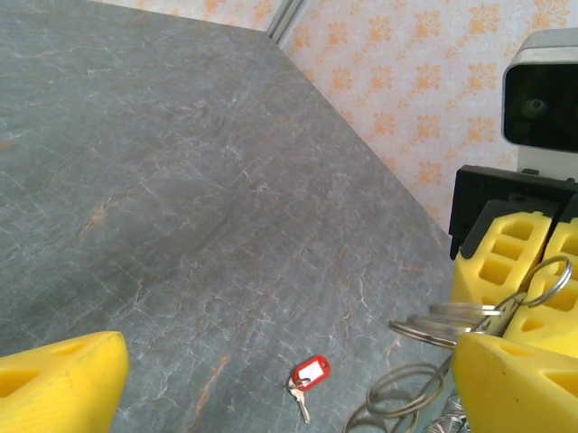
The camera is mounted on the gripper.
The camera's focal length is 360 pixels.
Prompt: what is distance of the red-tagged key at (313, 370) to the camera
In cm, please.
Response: 33.9

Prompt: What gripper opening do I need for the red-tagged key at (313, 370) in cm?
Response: 2.3

